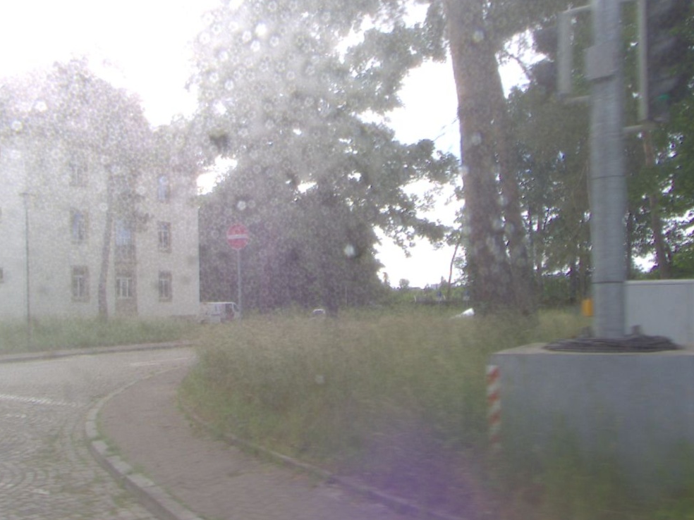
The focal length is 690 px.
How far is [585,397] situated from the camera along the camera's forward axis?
4.53 meters

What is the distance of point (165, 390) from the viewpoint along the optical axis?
12.5 meters

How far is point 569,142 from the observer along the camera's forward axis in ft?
28.6

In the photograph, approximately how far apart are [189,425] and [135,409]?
71.7 inches

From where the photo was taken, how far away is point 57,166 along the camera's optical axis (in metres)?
42.0

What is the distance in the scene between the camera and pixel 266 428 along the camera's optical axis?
724 centimetres

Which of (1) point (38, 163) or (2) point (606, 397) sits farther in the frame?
(1) point (38, 163)

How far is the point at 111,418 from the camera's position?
9431 millimetres

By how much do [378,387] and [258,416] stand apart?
173 cm

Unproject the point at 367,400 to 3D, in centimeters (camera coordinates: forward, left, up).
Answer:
(704, -20, -138)

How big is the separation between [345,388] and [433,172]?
52.7 feet

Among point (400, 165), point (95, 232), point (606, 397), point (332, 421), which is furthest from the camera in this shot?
point (95, 232)

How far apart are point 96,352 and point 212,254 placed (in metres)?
54.3

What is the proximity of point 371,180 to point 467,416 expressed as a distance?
1382 cm

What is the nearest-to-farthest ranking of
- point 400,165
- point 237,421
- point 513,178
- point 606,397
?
point 606,397, point 237,421, point 513,178, point 400,165

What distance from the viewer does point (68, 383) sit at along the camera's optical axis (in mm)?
14478

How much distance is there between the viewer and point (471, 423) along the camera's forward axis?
4.93 m

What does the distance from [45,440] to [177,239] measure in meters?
44.8

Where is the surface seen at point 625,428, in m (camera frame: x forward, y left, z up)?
(4.34, -1.71, -1.00)

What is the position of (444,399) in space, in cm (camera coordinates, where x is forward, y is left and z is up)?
(570, -80, -110)

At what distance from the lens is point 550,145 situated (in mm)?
9111

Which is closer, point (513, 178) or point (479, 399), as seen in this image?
point (479, 399)

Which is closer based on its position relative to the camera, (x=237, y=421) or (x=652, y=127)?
(x=652, y=127)
